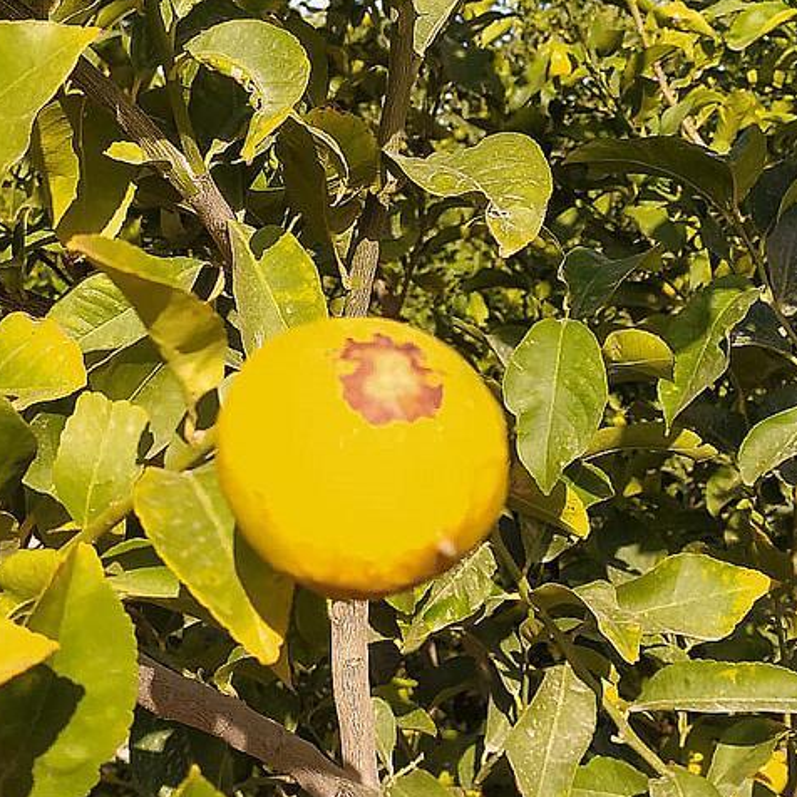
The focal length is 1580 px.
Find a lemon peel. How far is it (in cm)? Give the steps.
Location: (362, 456)
Edges: (223, 411), (504, 501)
Apparent size = sqrt((504 - 223)**2 + (501 - 411)**2) = 295 px
Actual size ~ 6.7 cm
Distance from the camera = focal length * actual size / apparent size = 1580 * 6.7 / 295 = 35.9 cm
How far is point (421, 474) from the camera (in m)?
0.361
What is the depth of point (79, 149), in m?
0.578
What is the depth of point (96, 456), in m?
0.417
